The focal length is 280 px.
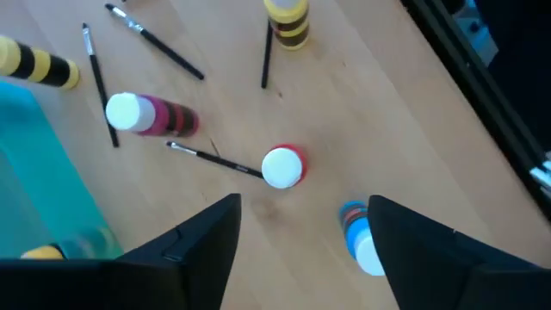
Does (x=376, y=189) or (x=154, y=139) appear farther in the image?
(x=154, y=139)

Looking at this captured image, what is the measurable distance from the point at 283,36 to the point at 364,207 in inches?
6.66

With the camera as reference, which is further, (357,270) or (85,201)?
(85,201)

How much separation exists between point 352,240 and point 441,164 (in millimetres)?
132

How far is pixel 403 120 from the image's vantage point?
270 mm

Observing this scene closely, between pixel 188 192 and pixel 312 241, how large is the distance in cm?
14.2

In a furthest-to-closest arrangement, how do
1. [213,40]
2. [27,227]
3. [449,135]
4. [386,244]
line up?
[27,227], [213,40], [449,135], [386,244]

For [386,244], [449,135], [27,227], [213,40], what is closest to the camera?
[386,244]

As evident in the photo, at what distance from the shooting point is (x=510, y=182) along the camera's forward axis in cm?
26.0

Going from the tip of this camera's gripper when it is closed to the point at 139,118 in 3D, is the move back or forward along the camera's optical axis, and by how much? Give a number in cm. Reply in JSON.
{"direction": "forward", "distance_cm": 9.0}

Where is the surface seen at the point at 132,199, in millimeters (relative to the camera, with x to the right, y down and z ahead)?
(-162, 46, 307)

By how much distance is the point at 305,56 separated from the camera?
27.9cm

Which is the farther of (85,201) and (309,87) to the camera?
(85,201)

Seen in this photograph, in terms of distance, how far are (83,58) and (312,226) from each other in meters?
0.312

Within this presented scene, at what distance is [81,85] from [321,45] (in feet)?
0.879

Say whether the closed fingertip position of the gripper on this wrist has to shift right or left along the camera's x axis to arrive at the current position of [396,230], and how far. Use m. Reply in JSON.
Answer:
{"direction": "right", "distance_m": 0.026}

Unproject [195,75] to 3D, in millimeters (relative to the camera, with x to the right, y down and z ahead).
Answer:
(-85, -86, 288)

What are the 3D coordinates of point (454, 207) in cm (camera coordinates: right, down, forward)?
(17.0, 4.8, 26.7)

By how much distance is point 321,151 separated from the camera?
0.280 m

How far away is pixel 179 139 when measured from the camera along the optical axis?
0.298m

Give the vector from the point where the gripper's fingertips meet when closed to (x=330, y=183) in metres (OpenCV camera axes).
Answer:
(0.042, 0.007, 0.171)

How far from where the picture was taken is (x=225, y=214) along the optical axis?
0.084 metres

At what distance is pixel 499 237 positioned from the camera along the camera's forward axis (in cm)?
26.3

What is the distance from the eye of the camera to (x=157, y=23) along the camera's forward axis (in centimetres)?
29.6

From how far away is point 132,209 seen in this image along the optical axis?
1.010 feet

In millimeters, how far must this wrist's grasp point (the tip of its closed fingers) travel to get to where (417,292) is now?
48

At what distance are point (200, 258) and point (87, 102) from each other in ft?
1.062
